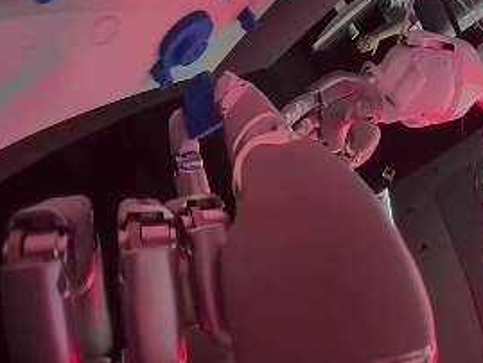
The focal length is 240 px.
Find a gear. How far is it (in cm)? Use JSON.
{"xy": [187, 42], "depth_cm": 21.8}
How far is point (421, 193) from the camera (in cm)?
220.8
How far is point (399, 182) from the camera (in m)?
2.641
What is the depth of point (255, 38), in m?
0.415
